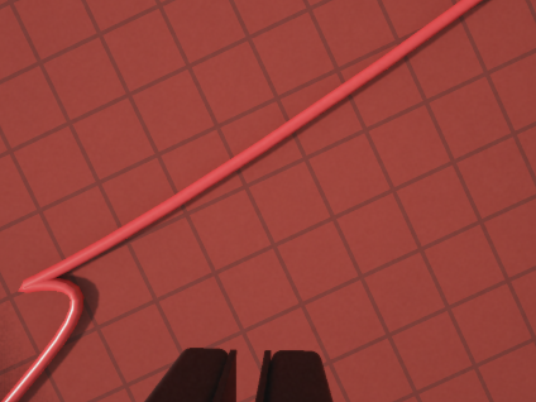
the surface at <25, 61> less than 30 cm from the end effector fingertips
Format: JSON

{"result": true}

